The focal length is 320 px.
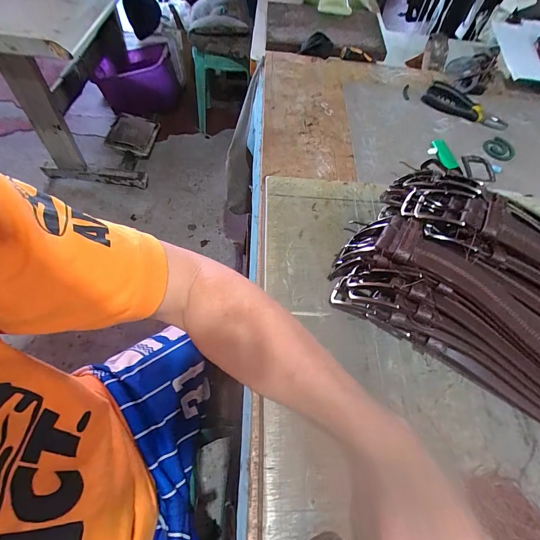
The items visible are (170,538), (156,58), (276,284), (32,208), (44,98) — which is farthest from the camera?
(156,58)

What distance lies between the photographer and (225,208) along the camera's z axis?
1.421 m

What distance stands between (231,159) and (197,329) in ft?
2.165

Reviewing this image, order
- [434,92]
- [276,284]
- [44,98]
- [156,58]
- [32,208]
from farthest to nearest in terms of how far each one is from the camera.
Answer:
[156,58] → [44,98] → [434,92] → [276,284] → [32,208]

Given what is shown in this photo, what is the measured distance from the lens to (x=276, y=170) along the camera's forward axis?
48.6cm

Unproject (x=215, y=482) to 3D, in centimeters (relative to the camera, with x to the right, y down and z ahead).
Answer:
(-16.3, 63.4, 94.1)

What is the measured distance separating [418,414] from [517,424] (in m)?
0.103

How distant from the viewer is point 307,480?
0.911 ft

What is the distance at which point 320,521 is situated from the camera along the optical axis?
10.39 inches

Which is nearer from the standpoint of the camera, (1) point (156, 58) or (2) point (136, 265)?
(2) point (136, 265)

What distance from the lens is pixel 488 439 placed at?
1.011ft

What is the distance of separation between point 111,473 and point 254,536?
179mm

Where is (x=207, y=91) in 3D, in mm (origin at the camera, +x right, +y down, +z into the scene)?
(-384, -1097, 1936)

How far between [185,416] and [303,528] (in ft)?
0.941

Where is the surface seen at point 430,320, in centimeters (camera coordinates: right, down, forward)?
(15.6, 4.9, 30.6)

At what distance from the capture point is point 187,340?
0.545 metres

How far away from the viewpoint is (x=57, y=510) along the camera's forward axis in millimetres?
272

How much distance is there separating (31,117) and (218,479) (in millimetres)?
1491

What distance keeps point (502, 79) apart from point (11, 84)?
1537 millimetres

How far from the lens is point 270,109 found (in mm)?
572

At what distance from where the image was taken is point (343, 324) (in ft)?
1.154

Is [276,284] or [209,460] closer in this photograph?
[276,284]

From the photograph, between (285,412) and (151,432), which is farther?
(151,432)
